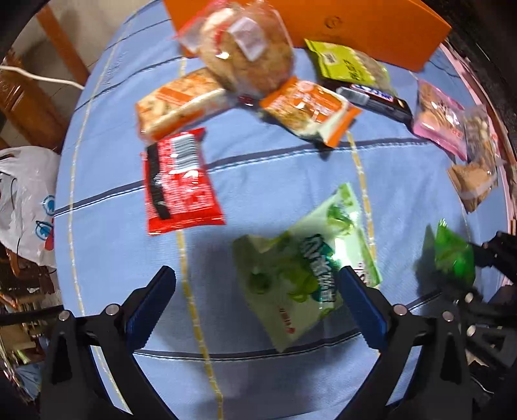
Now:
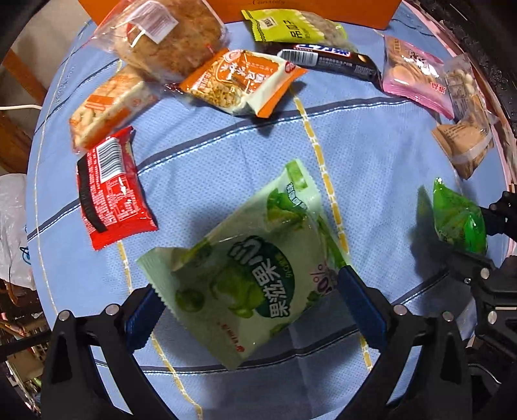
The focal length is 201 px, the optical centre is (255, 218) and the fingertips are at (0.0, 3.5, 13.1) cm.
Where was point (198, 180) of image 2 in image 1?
[266, 186]
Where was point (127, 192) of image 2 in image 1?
[202, 186]
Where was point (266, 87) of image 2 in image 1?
[334, 121]
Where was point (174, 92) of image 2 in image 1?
[246, 105]
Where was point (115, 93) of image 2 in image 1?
[192, 92]
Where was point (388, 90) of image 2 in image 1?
[417, 132]
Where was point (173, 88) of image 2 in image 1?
[246, 101]
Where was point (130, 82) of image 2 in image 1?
[209, 86]
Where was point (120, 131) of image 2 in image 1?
[192, 129]
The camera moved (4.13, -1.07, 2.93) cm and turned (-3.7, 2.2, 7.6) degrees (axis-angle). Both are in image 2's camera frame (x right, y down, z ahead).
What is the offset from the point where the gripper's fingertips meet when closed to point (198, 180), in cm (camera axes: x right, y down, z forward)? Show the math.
Match in image 1: (266, 186)
Lens distortion: small
Corrected for the turn = (266, 186) rotated by (3.7, -2.2, -7.6) degrees = (253, 172)
Shift in x = 253 − 198 = 55 px
Pixels from centre = 253 − 255 = -2 px
Depth = (focal length × move right − pixels from centre × move ahead) / shift = (201 × 4.13 − (-2) × 2.93) / 55 = (830.13 − (-5.86)) / 55 = 835.99 / 55 = 15.2 cm
Right of the camera ≈ -4.5 cm
Down from the camera ≈ -3.0 cm
From the fingertips = (right, down, depth) − fingertips = (-4.5, -3.0, 15.2) − (0.0, 3.5, 13.1) = (-4.5, -6.5, 2.1) cm
If I closed now, would that point be between the fingertips? no
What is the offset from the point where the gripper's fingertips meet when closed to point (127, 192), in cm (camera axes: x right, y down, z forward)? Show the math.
Match in image 1: (202, 186)
Lens distortion: too large to triangulate
Estimated depth ≈ 12.9 cm
Right of the camera ≈ -9.8 cm
Down from the camera ≈ -2.0 cm
From the fingertips = (right, down, depth) − fingertips = (-9.8, -2.0, 12.9) − (0.0, 3.5, 13.1) = (-9.8, -5.5, -0.2) cm
If I closed now, would that point be between the fingertips? no
